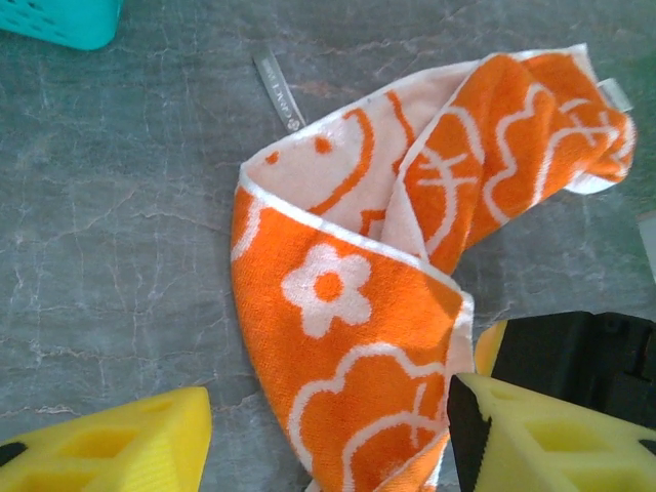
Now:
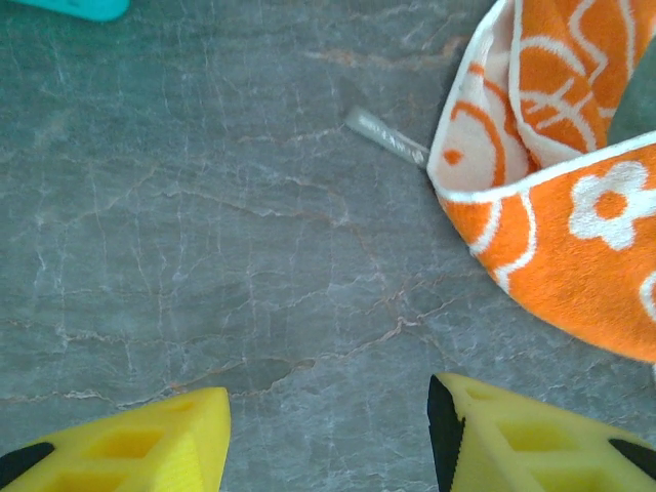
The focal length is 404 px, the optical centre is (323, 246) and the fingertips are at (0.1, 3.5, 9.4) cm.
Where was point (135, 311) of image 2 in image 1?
[110, 327]
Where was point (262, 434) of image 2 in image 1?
[231, 448]
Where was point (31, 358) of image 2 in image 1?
[4, 373]
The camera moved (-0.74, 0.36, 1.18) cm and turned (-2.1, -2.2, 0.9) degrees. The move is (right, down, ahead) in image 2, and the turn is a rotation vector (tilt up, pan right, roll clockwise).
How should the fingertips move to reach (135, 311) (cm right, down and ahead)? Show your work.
In image 1: (110, 327)
Lens distortion: small
Corrected for the turn = (110, 327) rotated by (2.1, 2.2, -0.9) degrees = (132, 313)
Shift in x = 132 − 135 = -3 px, too small to triangulate
Estimated depth ≈ 19.8 cm
Right of the camera = (x − centre x) × depth / focal length = (135 − 323) × 19.8 / 404 = -9.2 cm
Down from the camera = (y − centre y) × depth / focal length = (311 − 246) × 19.8 / 404 = 3.2 cm
From the fingertips = (right, down, depth) − fingertips = (-9.2, 3.2, 19.8) − (0.1, 3.5, 9.4) = (-9.3, -0.3, 10.4) cm
Is that point where the fingertips would close? no
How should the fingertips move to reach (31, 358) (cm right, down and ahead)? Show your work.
In image 1: (4, 373)
Lens distortion: small
Corrected for the turn = (4, 373) rotated by (2.1, 2.2, -0.9) degrees = (33, 358)
Shift in x = 33 − 31 = 2 px, too small to triangulate
Estimated depth ≈ 18.5 cm
Right of the camera = (x − centre x) × depth / focal length = (31 − 323) × 18.5 / 404 = -13.4 cm
Down from the camera = (y − centre y) × depth / focal length = (358 − 246) × 18.5 / 404 = 5.1 cm
From the fingertips = (right, down, depth) − fingertips = (-13.4, 5.1, 18.5) − (0.1, 3.5, 9.4) = (-13.5, 1.6, 9.1) cm
Is that point where the fingertips would close? no
